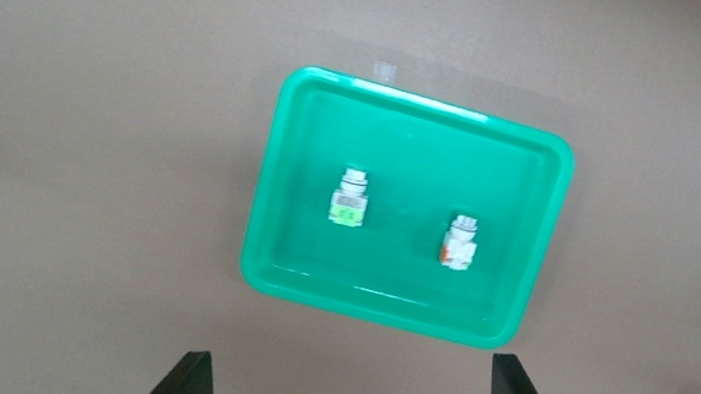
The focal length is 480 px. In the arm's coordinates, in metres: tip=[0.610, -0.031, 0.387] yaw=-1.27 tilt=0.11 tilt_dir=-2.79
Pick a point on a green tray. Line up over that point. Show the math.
Green tray: at (438, 160)
Going straight down, the gripper lands at: (372, 170)
Gap right in the image ≈ 0.075 m
Gap up in the image ≈ 0.010 m
Image right, in the arm's axes = (cos(yaw), sin(yaw)) = (cos(-1.27), sin(-1.27)) = (0.296, -0.955)
Image up, in the arm's axes = (-sin(yaw), cos(yaw)) = (0.955, 0.296)
Move = gap right * image right + gap up * image up = 0.075 * (0.296, -0.955) + 0.010 * (0.955, 0.296) = (0.032, -0.069) m
New position = tip + move = (0.610, -0.031) + (0.032, -0.069) = (0.642, -0.100) m
Length of the move = sqrt(0.032^2 + (-0.069)^2) = 0.076 m
Lined up before moving (within 0.02 m)? 0.076 >= 0.02, so no
